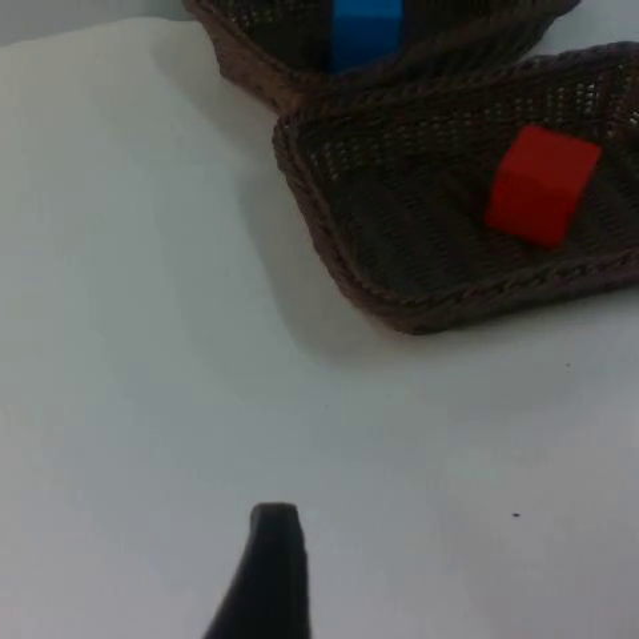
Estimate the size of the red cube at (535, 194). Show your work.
Actual size ≈ 6.7 cm
Edges: (519, 235), (560, 133)
Size in the image = sqrt((560 - 519)^2 + (235 - 133)^2) = 110 px
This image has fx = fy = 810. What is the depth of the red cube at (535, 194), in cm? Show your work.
Depth = focal length * actual size / size in the image = 810 * 6.7 / 110 = 49.3 cm
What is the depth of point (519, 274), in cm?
44.5
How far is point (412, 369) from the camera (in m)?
0.488
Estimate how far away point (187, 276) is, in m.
0.543
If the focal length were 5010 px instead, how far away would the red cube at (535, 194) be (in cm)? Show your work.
Depth = focal length * actual size / size in the image = 5010 * 6.7 / 110 = 305.2 cm
